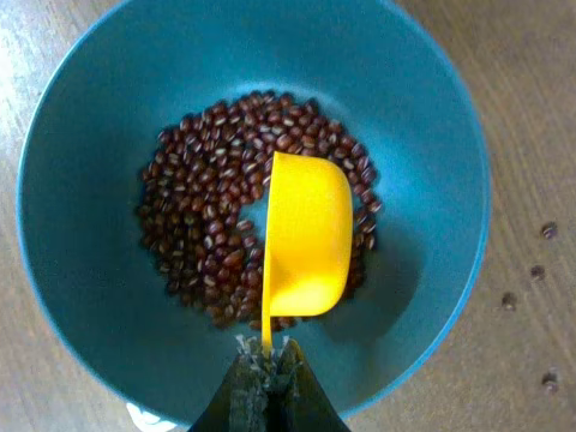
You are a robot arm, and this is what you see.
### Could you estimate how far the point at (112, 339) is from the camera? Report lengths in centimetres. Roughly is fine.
Somewhere near 15 cm.

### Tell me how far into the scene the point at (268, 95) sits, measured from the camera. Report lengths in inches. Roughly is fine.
I'd estimate 8 in.

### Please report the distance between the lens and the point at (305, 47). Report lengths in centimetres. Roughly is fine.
It's 18 cm away.

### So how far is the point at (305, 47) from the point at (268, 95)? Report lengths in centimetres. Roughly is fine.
About 3 cm.

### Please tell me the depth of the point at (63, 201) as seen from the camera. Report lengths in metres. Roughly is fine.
Looks like 0.16 m.

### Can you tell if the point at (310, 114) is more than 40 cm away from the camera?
No.

